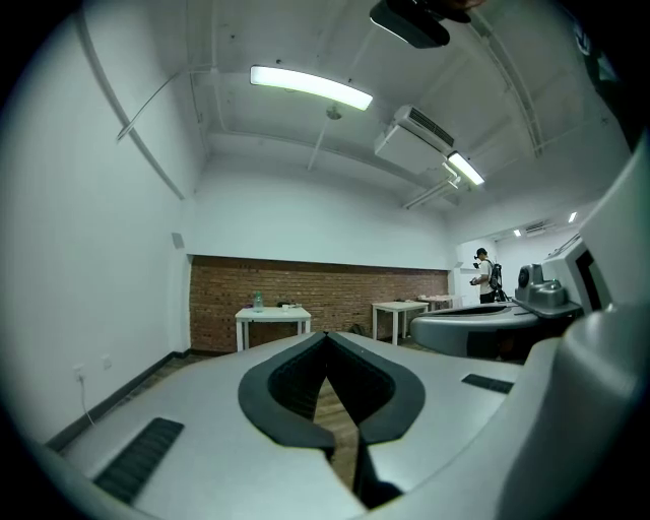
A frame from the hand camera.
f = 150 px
> So how far is the surface at (319, 320) from the surface at (420, 229)? No need to be exact. Write numbers in words.
Three hundred three centimetres.
> What is the depth value of the surface at (299, 312)? No need to be exact. Write numbers in words.
One hundred seventy-nine centimetres.
> I want the one farther from the camera, the surface at (420, 229) or the surface at (370, 284).
The surface at (420, 229).
> Depth-wise, the surface at (294, 231) or the surface at (428, 205): which comes first?
The surface at (294, 231).
> Could you estimate how far the surface at (319, 320) is from the camera? No need to be exact. Write numbers in words.
Two hundred twenty-seven centimetres.
> Is the surface at (347, 241) less than 100 centimetres out from the lens? Answer yes or no.
No.
> How far is the surface at (299, 312) from the surface at (428, 205)? No need to be exact. Write numbers in words.
Four hundred eight centimetres.
> How far apart, point to point, are the surface at (294, 231) and the surface at (347, 241)? No need to be exact. Write numbers in words.
Eighty-nine centimetres.
